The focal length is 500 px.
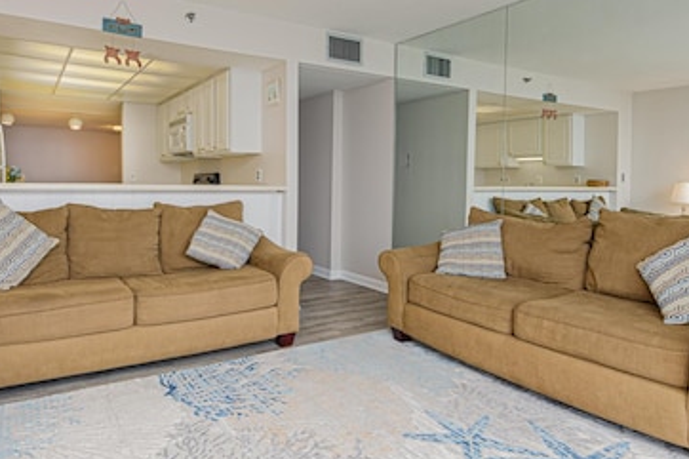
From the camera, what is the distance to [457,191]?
14.8 ft

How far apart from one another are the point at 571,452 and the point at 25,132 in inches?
390

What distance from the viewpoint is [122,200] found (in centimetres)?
376

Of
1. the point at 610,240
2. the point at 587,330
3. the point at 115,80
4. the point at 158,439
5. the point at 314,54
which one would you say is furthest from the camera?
the point at 115,80

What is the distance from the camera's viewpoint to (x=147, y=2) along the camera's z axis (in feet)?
11.5

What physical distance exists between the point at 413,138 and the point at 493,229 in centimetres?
169

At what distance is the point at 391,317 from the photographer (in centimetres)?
354

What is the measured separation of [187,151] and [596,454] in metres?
4.89

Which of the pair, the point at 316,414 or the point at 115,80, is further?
the point at 115,80

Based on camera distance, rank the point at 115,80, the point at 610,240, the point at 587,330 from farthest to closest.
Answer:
the point at 115,80 → the point at 610,240 → the point at 587,330

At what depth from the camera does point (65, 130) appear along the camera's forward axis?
9109 millimetres

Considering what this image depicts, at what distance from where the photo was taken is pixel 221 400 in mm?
2475

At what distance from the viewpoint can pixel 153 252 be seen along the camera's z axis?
3340 mm

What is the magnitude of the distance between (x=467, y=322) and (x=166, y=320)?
1.75 m

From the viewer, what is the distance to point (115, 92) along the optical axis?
20.0 ft

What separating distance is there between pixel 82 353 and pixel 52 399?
0.90ft

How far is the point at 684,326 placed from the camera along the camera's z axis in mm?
2374

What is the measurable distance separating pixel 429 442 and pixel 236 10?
3.42m

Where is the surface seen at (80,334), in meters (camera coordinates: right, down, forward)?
(-1.43, 0.56, 2.59)

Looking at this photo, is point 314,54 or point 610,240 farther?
point 314,54

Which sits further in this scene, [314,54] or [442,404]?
[314,54]

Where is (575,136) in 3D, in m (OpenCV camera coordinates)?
(1.65, -0.69, 3.74)

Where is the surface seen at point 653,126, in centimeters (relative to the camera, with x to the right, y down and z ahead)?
(193, -67, 331)
